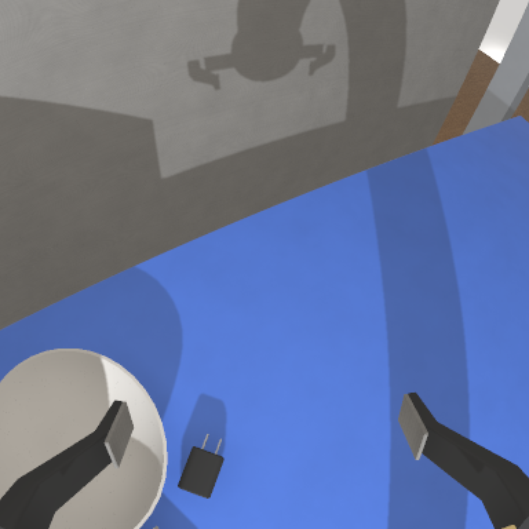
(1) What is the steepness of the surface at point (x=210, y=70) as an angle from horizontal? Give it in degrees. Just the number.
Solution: 90
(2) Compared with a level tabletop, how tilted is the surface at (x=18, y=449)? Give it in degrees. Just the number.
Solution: 37
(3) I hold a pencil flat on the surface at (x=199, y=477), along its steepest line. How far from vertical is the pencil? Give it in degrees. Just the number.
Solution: 90
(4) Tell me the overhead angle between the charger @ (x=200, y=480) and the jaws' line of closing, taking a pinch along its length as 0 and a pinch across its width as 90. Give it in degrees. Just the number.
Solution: 71
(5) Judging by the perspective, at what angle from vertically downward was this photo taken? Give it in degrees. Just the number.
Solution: 33
